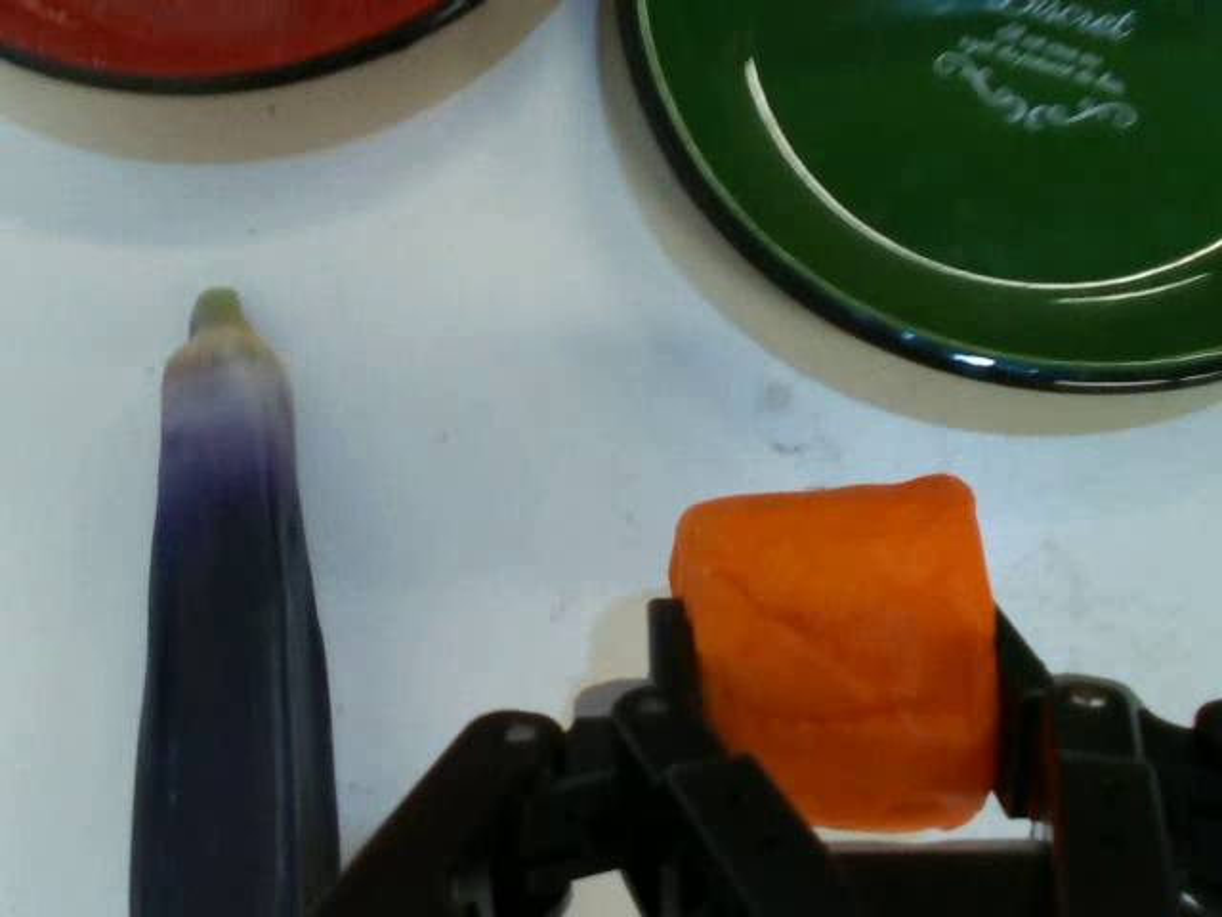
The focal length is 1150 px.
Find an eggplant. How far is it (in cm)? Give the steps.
Position in the image: (235, 831)
Edge pixels: (149, 603), (314, 603)
Apparent size = 314 - 149 = 165 px
Real size ≈ 3.9 cm
Distance from the camera = focal length × real size / apparent size = 1150 × 3.9 / 165 = 27.2 cm
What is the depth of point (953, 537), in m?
0.161
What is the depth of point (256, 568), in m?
0.272
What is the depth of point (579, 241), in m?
0.313
